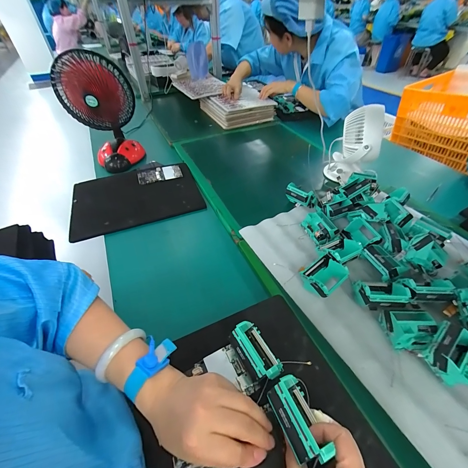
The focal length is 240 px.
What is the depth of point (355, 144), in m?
0.595
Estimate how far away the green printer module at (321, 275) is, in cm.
44.4
